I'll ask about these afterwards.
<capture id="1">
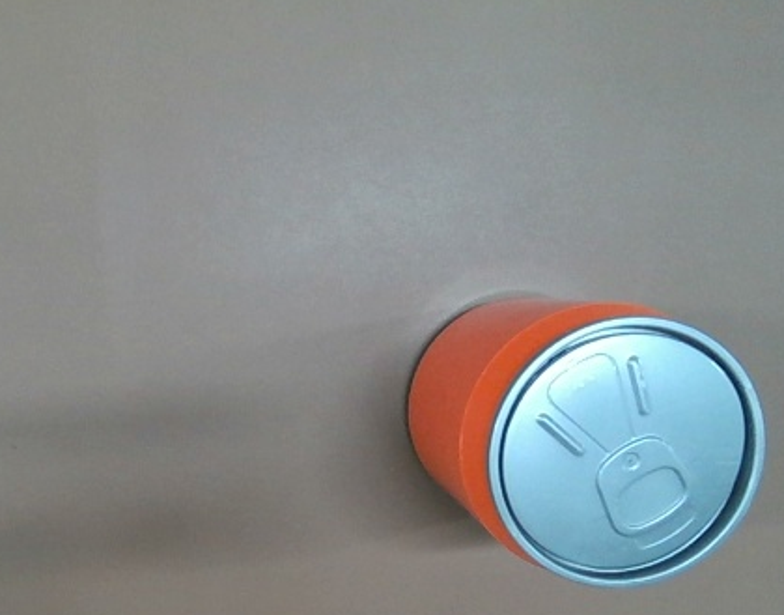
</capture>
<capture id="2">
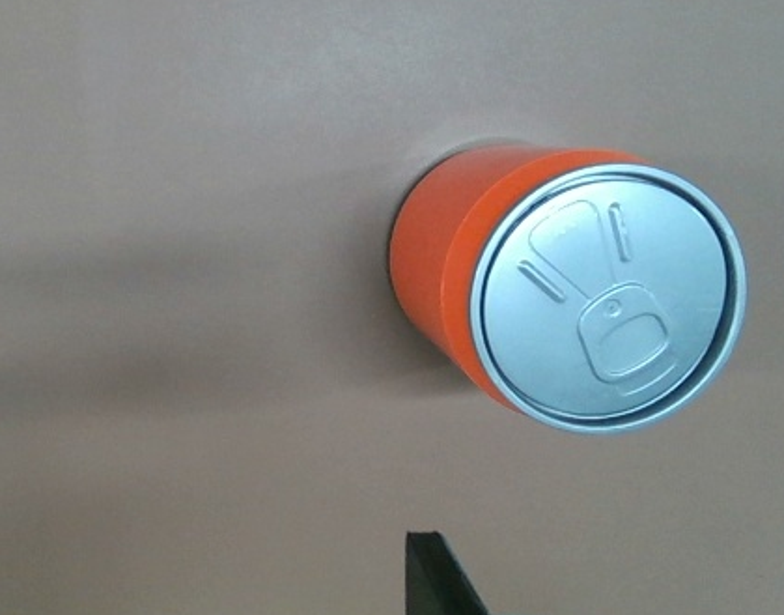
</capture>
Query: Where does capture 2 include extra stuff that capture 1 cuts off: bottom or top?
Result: bottom
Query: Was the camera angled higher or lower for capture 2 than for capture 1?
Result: lower
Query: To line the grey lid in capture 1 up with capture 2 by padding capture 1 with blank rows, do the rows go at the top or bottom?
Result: bottom
